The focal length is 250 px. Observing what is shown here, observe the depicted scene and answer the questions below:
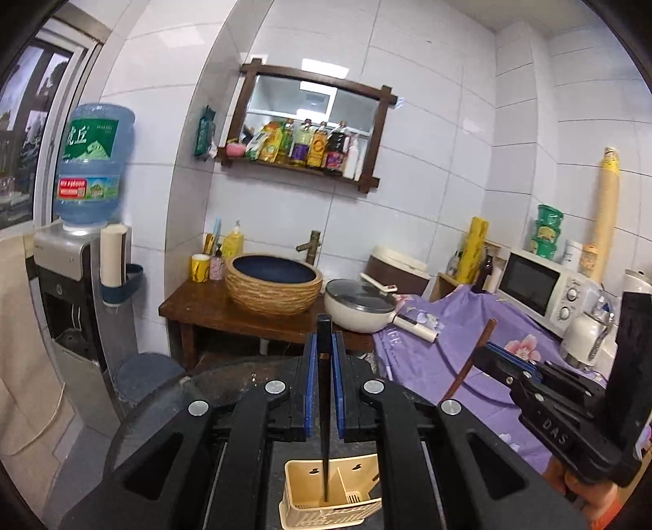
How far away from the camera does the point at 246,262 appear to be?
102.3 cm

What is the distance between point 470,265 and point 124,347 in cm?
165.1

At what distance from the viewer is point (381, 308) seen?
0.87m

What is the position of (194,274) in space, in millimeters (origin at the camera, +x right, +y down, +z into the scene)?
(-581, 0, 998)

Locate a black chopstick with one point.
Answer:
(324, 412)

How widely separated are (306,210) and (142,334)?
943 millimetres

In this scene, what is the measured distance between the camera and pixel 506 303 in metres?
0.89

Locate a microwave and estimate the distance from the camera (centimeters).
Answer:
(538, 285), 74.7 centimeters

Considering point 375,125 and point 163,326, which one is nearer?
point 163,326

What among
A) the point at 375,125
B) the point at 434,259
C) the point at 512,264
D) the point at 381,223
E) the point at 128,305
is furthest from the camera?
the point at 434,259

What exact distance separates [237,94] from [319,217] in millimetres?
765

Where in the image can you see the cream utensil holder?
[302,506]

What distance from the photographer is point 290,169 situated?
1.03 m

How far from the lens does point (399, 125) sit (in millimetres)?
1077

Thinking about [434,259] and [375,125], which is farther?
[434,259]

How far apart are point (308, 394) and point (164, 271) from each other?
0.90 m

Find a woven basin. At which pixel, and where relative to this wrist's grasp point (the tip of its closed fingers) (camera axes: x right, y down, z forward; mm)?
(273, 285), offset (-169, 2, 670)

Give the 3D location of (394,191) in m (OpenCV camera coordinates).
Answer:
(0.349, -0.424, 1.187)

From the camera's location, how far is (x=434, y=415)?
6.5 centimetres

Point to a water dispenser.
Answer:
[69,285]

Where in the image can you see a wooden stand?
(212, 314)

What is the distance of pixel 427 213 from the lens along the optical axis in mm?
1243

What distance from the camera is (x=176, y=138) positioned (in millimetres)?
631
